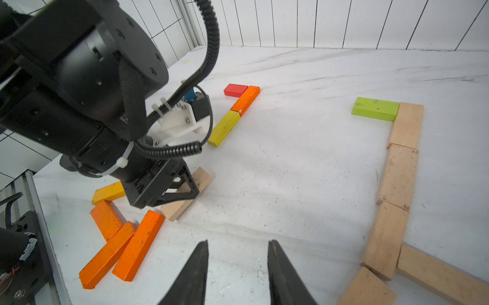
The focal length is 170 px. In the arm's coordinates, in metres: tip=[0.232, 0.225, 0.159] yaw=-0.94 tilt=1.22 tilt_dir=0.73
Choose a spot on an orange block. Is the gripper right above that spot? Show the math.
Orange block: pixel (128, 265)
Going straight down, the gripper lands at: (269, 286)
Offset right in the picture ~ -0.194 m
Offset up in the picture ~ 0.024 m
Picture right, in the arm's axes = (cos(yaw), sin(yaw)) = (cos(-0.94), sin(-0.94)) = (0.590, -0.808)
Picture up, in the arm's axes = (-sin(yaw), cos(yaw)) = (0.808, 0.590)
Move = offset right * picture right + offset up * picture up = -0.194 * (0.590, -0.808) + 0.024 * (0.808, 0.590) = (-0.095, 0.171) m
New position = tip + move = (0.232, 0.225) + (-0.095, 0.171) = (0.137, 0.396) m
Distance to move = sqrt((-0.095)**2 + 0.171**2) = 0.196 m
Lined up (within 0.02 m)? 0.196 >= 0.02, so no
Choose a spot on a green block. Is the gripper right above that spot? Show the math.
Green block: pixel (379, 109)
Going straight down, the gripper lands at: (269, 286)
Offset right in the picture ~ 0.210 m
Offset up in the picture ~ 0.216 m
Picture right, in the arm's axes = (cos(yaw), sin(yaw)) = (cos(-0.94), sin(-0.94)) = (0.590, -0.808)
Picture up, in the arm's axes = (-sin(yaw), cos(yaw)) = (0.808, 0.590)
Move = offset right * picture right + offset up * picture up = 0.210 * (0.590, -0.808) + 0.216 * (0.808, 0.590) = (0.298, -0.042) m
New position = tip + move = (0.232, 0.225) + (0.298, -0.042) = (0.530, 0.183) m
Distance to move = sqrt(0.298**2 + (-0.042)**2) = 0.301 m
Lined up (within 0.02 m)? 0.301 >= 0.02, so no
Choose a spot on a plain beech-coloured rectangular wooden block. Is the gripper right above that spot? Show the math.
Plain beech-coloured rectangular wooden block: pixel (396, 186)
Going straight down, the gripper lands at: (269, 286)
Offset right in the picture ~ 0.168 m
Offset up in the picture ~ 0.087 m
Picture right, in the arm's axes = (cos(yaw), sin(yaw)) = (cos(-0.94), sin(-0.94)) = (0.590, -0.808)
Picture up, in the arm's axes = (-sin(yaw), cos(yaw)) = (0.808, 0.590)
Move = offset right * picture right + offset up * picture up = 0.168 * (0.590, -0.808) + 0.087 * (0.808, 0.590) = (0.169, -0.084) m
New position = tip + move = (0.232, 0.225) + (0.169, -0.084) = (0.401, 0.141) m
Distance to move = sqrt(0.169**2 + (-0.084)**2) = 0.189 m
Lined up (within 0.02 m)? 0.189 >= 0.02, so no
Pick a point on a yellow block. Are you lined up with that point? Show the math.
Yellow block: pixel (230, 120)
Going straight down, the gripper lands at: (269, 286)
Offset right in the picture ~ -0.050 m
Offset up in the picture ~ 0.268 m
Picture right, in the arm's axes = (cos(yaw), sin(yaw)) = (cos(-0.94), sin(-0.94)) = (0.590, -0.808)
Picture up, in the arm's axes = (-sin(yaw), cos(yaw)) = (0.808, 0.590)
Move = offset right * picture right + offset up * picture up = -0.050 * (0.590, -0.808) + 0.268 * (0.808, 0.590) = (0.187, 0.199) m
New position = tip + move = (0.232, 0.225) + (0.187, 0.199) = (0.419, 0.424) m
Distance to move = sqrt(0.187**2 + 0.199**2) = 0.273 m
Lined up (within 0.02 m)? 0.273 >= 0.02, so no
